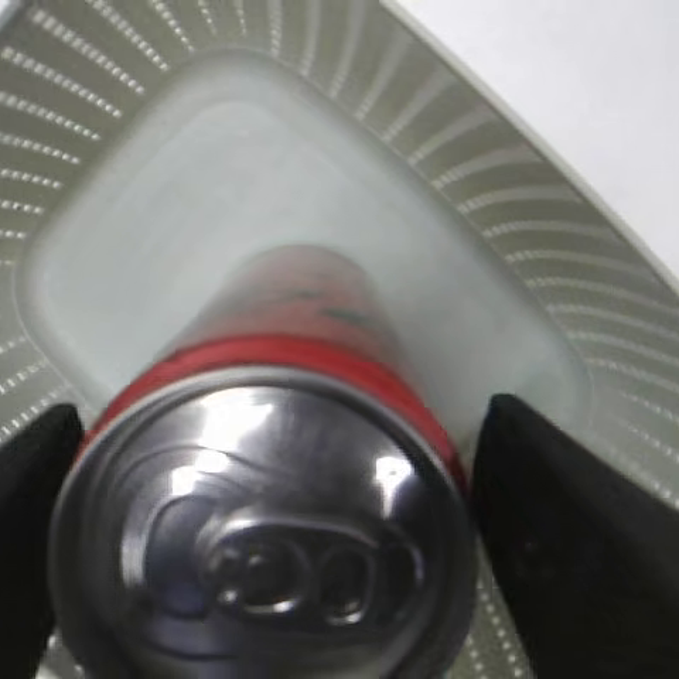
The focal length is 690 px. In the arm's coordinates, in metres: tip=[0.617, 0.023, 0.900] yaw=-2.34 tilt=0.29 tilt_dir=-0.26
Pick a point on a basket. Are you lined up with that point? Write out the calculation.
Basket: pixel (116, 149)
Where the gripper would land: (285, 459)
Gap right in the image ≈ -0.070 m
Gap up in the image ≈ 0.060 m
Image right, in the arm's axes = (cos(yaw), sin(yaw)) = (cos(-2.34), sin(-2.34)) = (-0.696, -0.718)
Image up, in the arm's axes = (-sin(yaw), cos(yaw)) = (0.718, -0.696)
Move = gap right * image right + gap up * image up = -0.070 * (-0.696, -0.718) + 0.060 * (0.718, -0.696) = (0.092, 0.009) m
Goal = tip + move = (0.617, 0.023) + (0.092, 0.009) = (0.709, 0.032) m
Distance to move = sqrt(0.092^2 + 0.009^2) = 0.092 m
Lined up (within 0.02 m)? 0.092 >= 0.02, so no
